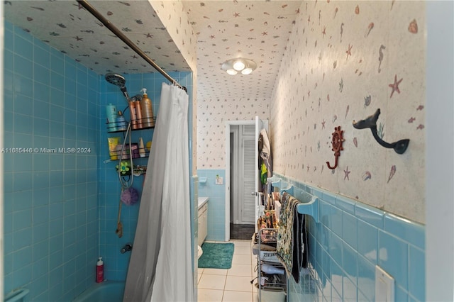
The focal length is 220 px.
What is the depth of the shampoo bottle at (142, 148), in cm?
165.2
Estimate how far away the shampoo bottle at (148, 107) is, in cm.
160.4
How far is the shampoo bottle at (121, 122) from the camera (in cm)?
165.2
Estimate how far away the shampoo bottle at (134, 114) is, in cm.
161.1
